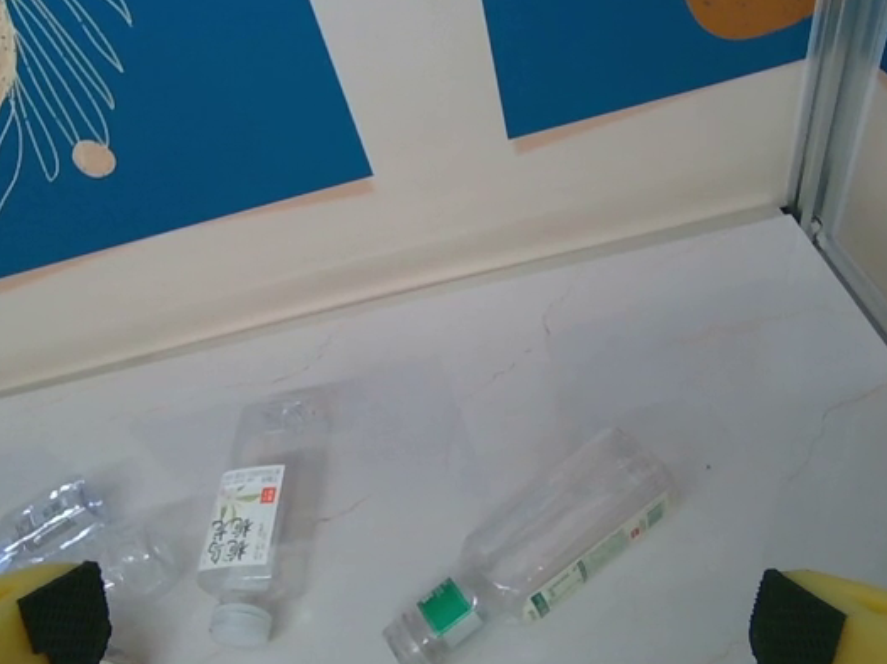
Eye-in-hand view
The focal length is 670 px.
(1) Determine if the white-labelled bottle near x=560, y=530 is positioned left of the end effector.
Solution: No
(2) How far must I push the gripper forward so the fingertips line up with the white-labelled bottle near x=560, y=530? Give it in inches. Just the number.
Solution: 9.7
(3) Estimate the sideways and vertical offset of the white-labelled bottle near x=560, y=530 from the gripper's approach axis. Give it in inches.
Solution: right: 3.2, then down: 7.9
